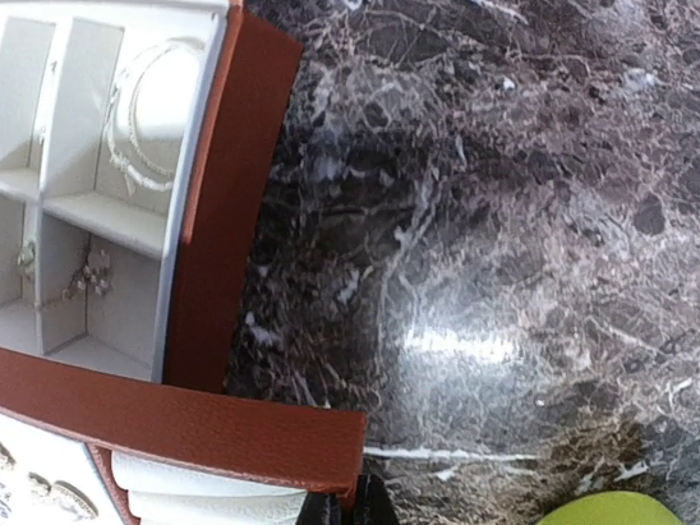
the point at <3, 300>-the point at <136, 494> closer to camera: The point at <136, 494>
the point at <136, 494>–the point at <113, 82> distance: 16.7 cm
more distant: the point at <42, 97> or the point at <682, 208>: The point at <42, 97>
sensor-to-point at <491, 323> distance: 17.4 cm
viewer distance to the point at <613, 138>: 14.4 cm
the point at <113, 82> distance from viewpoint: 16.6 cm
